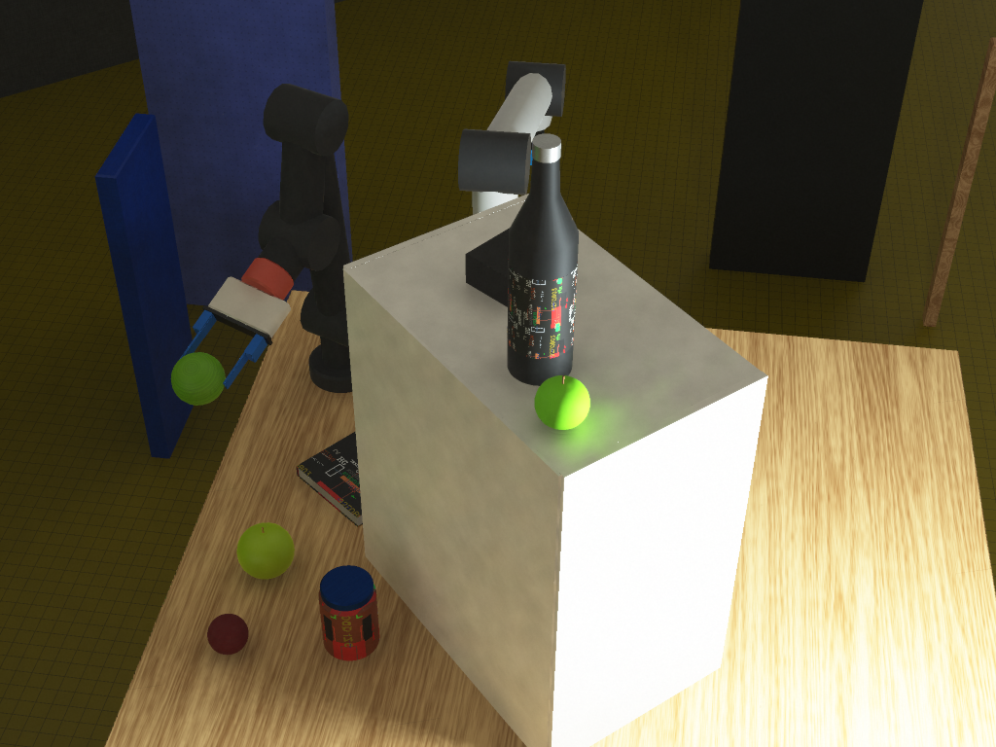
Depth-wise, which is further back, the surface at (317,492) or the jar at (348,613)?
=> The surface at (317,492).
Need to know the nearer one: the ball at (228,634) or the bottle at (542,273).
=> The bottle.
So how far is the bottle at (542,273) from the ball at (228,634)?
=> 2.5ft.
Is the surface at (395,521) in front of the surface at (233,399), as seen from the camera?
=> Yes.
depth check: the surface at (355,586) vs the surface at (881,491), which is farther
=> The surface at (881,491).
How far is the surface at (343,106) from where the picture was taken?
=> 7.1ft.
